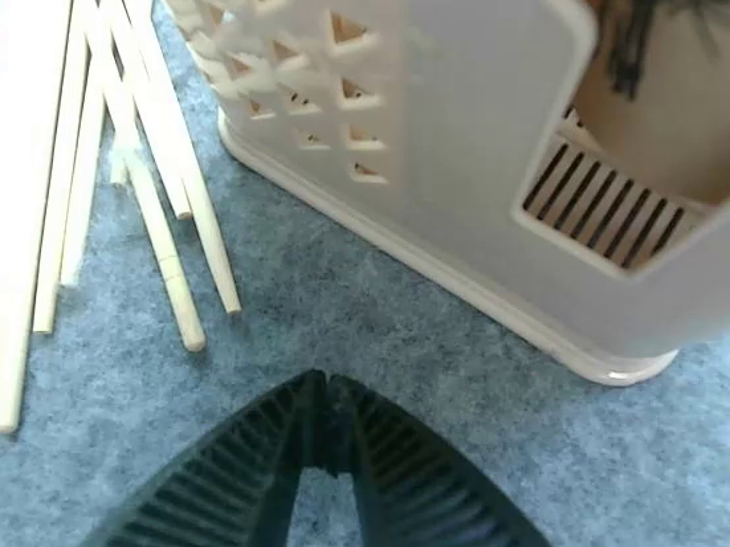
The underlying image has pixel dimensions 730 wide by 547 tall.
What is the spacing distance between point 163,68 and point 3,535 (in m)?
0.136

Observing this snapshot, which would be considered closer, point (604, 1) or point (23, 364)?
point (604, 1)

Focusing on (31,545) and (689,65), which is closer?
(689,65)

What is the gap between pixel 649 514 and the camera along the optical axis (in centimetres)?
14.5

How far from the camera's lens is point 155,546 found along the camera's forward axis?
79mm

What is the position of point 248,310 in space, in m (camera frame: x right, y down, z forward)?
(-0.032, 0.010, 0.164)

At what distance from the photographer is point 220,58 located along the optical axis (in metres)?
0.131

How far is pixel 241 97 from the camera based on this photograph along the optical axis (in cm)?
14.4

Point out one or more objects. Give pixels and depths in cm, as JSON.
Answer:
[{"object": "basket", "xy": [455, 114], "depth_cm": 9.4}]

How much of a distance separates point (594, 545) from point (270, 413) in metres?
0.087

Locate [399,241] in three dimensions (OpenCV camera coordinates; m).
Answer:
(0.009, -0.009, 0.162)

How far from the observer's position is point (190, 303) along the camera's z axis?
0.160 m

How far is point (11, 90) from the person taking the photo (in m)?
0.185

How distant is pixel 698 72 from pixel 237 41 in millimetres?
85

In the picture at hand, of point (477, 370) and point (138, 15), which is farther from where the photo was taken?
point (138, 15)

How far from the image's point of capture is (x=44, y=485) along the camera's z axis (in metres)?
0.151

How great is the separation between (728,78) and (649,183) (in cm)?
2.9

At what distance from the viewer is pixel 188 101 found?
185 millimetres
